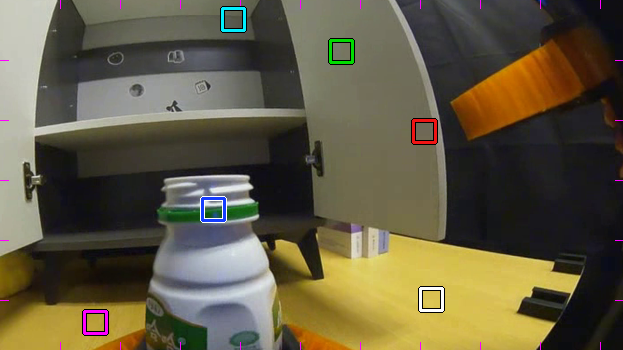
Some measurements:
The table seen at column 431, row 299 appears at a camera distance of forty centimetres.
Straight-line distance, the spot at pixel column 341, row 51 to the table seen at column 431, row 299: forty-five centimetres.
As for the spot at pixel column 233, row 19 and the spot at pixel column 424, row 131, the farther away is the spot at pixel column 233, row 19.
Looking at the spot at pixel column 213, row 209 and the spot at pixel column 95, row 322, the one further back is the spot at pixel column 95, row 322.
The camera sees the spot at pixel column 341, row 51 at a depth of thirty-eight centimetres.
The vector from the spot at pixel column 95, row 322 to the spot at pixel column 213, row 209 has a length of thirty-nine centimetres.
